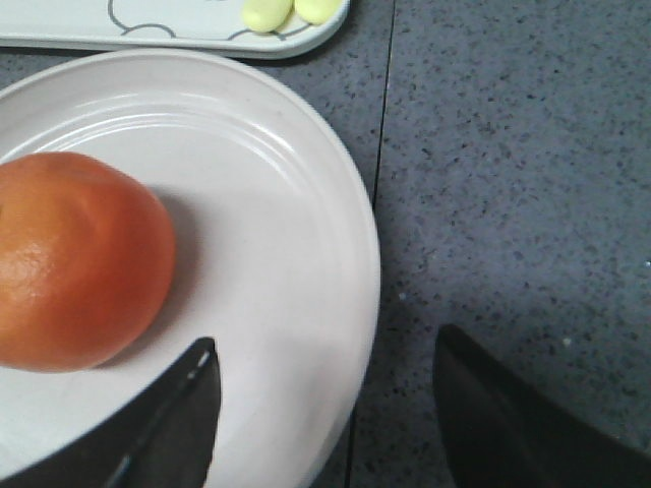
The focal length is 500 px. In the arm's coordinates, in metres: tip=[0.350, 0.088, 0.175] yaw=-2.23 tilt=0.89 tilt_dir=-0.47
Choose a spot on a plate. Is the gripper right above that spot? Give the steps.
Plate: pixel (258, 185)
Where the gripper would land: (349, 387)
Gap right in the picture ≈ -0.034 m
Gap up in the picture ≈ 0.080 m
Picture right, in the arm's axes = (cos(yaw), sin(yaw)) = (cos(-2.23), sin(-2.23)) = (-0.612, -0.790)
Picture up, in the arm's axes = (-sin(yaw), cos(yaw)) = (0.790, -0.612)
Move = gap right × picture right + gap up × picture up = -0.034 × (-0.612, -0.790) + 0.080 × (0.790, -0.612) = (0.084, -0.022) m
New position = tip + move = (0.350, 0.088) + (0.084, -0.022) = (0.434, 0.066) m
Distance to move = √(0.084² + (-0.022)²) = 0.087 m
Lined up (within 0.02 m)? 0.087 ≥ 0.02, so no
